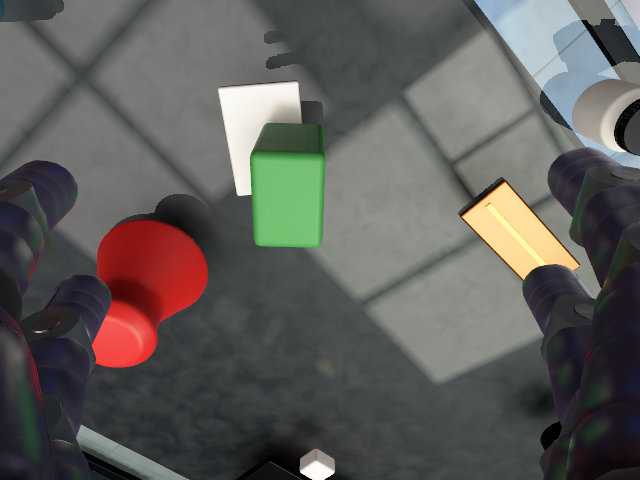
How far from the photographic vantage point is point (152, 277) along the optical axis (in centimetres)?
50.5

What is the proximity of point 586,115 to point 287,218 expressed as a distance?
0.34 m

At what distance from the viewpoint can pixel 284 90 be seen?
47.4 centimetres

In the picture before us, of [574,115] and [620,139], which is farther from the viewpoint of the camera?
[574,115]

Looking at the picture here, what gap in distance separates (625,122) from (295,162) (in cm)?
32.0

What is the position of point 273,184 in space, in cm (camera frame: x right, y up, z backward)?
(-4.3, 5.2, -39.9)

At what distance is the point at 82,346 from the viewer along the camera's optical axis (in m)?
0.13

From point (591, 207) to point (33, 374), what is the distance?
124 millimetres

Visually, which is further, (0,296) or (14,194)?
(14,194)

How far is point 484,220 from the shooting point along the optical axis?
1.804 ft

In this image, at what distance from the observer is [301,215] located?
41.5 cm

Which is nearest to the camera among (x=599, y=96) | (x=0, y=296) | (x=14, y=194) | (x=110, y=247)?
(x=0, y=296)

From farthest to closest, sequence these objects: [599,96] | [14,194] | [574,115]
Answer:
[574,115] > [599,96] > [14,194]

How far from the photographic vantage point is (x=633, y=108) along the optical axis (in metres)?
0.41

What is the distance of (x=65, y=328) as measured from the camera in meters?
0.13

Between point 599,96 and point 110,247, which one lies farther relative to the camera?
point 110,247

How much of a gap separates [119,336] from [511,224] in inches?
19.06

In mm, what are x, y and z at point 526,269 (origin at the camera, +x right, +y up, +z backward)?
(282, -40, -586)

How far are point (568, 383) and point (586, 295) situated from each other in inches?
1.67

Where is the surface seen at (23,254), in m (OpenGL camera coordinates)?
(-0.068, -0.003, -0.098)

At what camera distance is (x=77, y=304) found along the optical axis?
0.476 ft

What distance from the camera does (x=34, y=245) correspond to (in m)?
0.10
